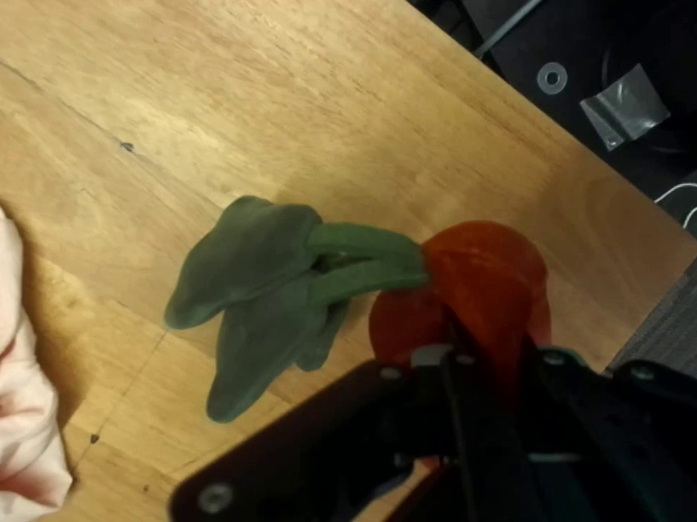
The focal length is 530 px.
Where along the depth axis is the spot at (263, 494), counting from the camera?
3.4 inches
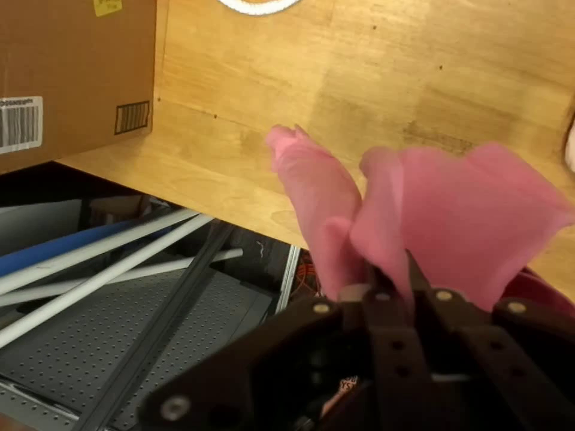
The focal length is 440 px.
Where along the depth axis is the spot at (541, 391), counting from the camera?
3.1 inches
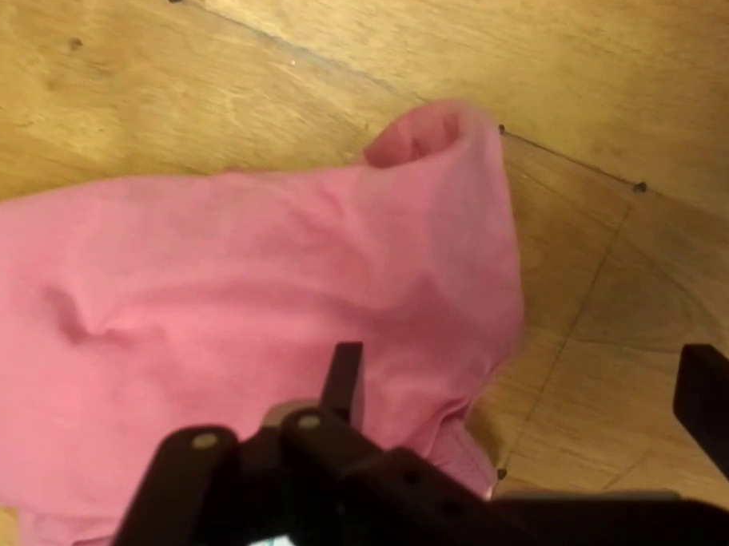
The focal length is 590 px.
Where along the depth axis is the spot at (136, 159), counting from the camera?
10.6 inches
